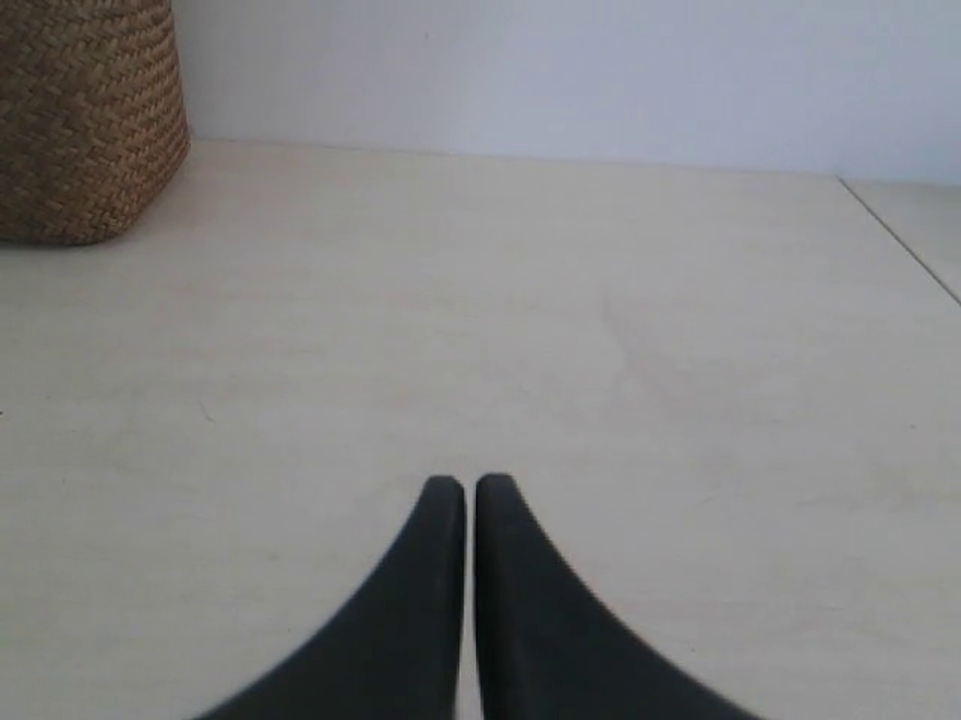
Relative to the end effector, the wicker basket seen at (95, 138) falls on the left.
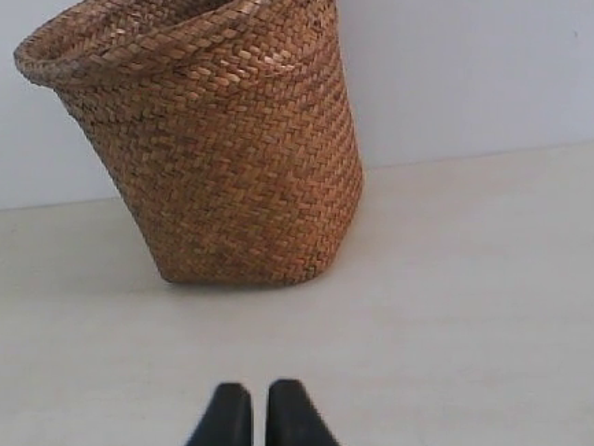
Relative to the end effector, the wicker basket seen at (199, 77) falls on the left.
